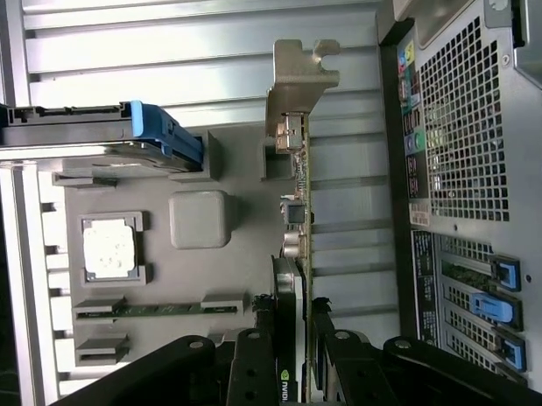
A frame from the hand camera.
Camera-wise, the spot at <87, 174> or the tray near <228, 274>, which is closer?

spot at <87, 174>

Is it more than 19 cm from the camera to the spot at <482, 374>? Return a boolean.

false

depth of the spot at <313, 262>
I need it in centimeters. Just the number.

31.7

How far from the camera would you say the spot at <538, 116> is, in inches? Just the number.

5.8

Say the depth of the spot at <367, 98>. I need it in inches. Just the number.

12.3

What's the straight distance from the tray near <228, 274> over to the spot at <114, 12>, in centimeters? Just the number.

26.3

